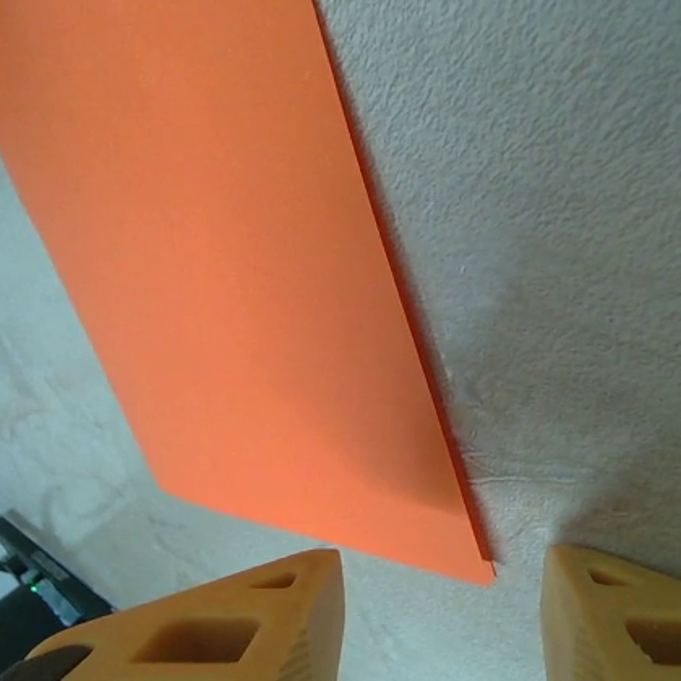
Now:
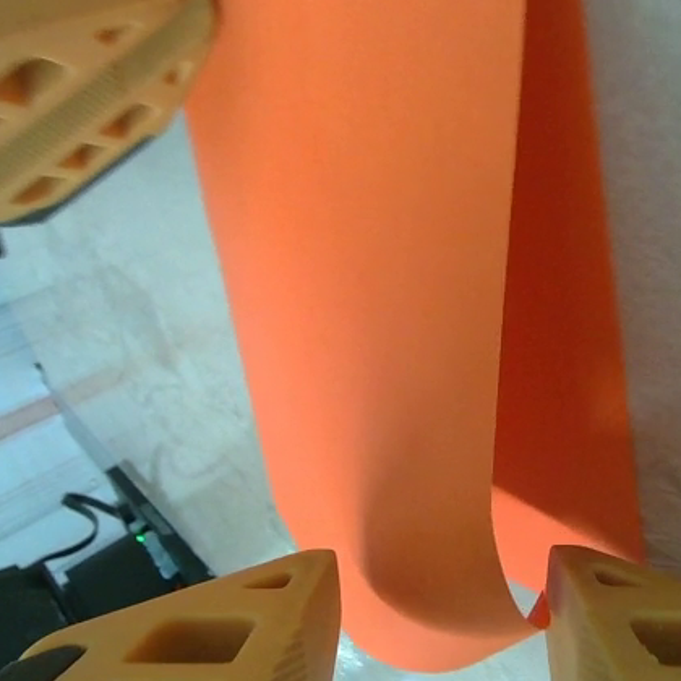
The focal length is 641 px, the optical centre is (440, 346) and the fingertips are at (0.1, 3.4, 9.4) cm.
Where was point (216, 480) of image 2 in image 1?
[112, 516]
